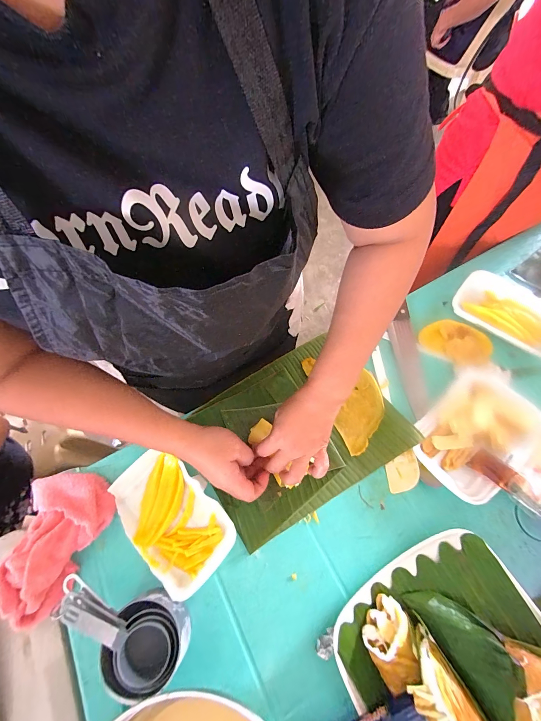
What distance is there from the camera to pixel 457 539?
1.228ft

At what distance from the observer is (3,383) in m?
0.271

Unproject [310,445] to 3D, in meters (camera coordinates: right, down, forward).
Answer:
(0.049, 0.103, 0.352)

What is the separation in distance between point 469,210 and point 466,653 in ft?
2.237

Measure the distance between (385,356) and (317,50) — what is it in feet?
1.375

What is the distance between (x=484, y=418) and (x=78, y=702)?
648mm

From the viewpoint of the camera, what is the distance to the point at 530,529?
0.393 metres

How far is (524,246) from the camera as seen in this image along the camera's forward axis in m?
0.579

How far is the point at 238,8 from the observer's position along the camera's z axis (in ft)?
0.432

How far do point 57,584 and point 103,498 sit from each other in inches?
4.16

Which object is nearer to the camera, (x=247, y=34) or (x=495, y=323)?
(x=247, y=34)

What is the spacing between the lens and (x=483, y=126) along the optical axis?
1.612 ft

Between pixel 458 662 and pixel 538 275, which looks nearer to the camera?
pixel 458 662

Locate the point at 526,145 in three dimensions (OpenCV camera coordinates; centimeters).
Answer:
(39.2, -32.9, 44.2)

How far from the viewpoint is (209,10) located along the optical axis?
12.6 centimetres

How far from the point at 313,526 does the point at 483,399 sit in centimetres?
32.5

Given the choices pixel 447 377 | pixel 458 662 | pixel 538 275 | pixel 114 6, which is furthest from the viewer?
pixel 538 275

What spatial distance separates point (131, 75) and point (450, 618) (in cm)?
55.5

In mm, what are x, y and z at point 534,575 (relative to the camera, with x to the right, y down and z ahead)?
(339, 277, 371)

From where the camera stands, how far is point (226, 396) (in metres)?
0.481

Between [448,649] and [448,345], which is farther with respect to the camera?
[448,345]

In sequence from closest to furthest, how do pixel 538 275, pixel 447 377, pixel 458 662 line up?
pixel 458 662, pixel 447 377, pixel 538 275

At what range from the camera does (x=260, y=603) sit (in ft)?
1.222
